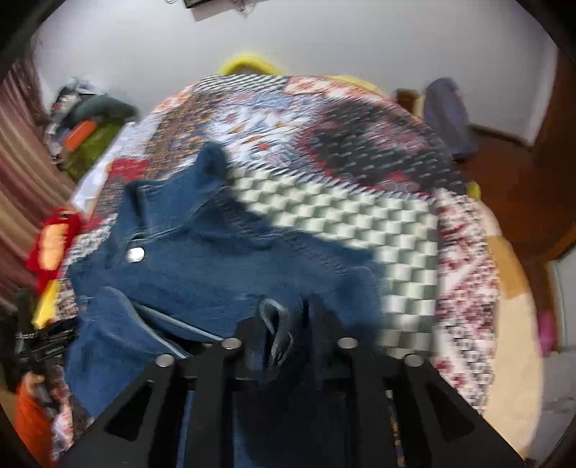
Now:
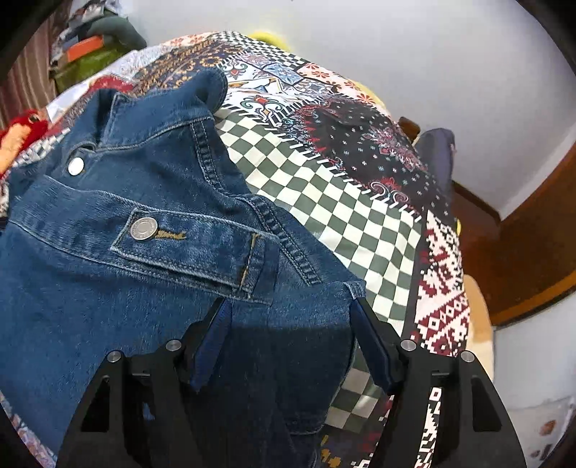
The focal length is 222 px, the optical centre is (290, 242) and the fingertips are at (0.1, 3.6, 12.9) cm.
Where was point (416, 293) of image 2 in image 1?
[443, 271]
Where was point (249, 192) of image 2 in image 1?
[280, 229]
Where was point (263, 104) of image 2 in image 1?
[269, 149]
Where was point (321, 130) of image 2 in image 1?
[325, 152]
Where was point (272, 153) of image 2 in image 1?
[292, 193]
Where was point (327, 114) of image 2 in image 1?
[326, 132]
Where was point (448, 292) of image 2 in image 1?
[473, 260]
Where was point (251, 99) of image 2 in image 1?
[257, 148]
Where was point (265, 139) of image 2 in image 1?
[282, 183]
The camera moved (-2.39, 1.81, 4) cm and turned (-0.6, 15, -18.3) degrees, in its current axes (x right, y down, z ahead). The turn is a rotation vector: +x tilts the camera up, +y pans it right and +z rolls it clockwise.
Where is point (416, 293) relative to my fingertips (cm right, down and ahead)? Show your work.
In image 1: (443, 271)
Lens distortion: too large to triangulate
Estimated depth ~ 15.3 cm
Right of the camera ~ 10.1 cm
Down from the camera ~ 4.1 cm
Offset = (right, down, depth) - fingertips = (10.1, 4.1, 15.3) - (0.1, 3.6, 12.9) = (10.0, 0.5, 2.4) cm
If I closed now, would that point be between the fingertips? no
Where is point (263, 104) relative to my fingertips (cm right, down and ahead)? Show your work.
In image 1: (269, 149)
Lens distortion: too large to triangulate
Estimated depth ~ 20.6 cm
Right of the camera ~ -2.9 cm
Down from the camera ~ -14.9 cm
Offset = (right, down, depth) - fingertips = (-2.9, -14.9, 20.6) - (0.1, 3.6, 12.9) = (-3.0, -18.5, 7.7) cm
If I closed now, would that point be between the fingertips? no
